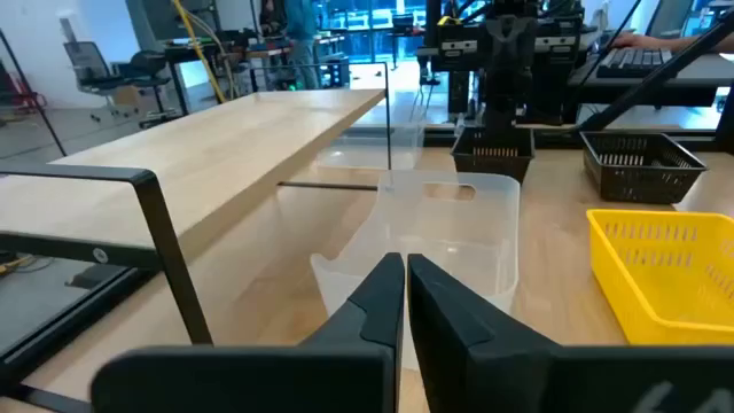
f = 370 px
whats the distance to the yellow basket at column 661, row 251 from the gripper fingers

~35.8 centimetres.

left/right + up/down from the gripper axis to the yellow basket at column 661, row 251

Right: 26.6 centimetres, down: 10.1 centimetres.

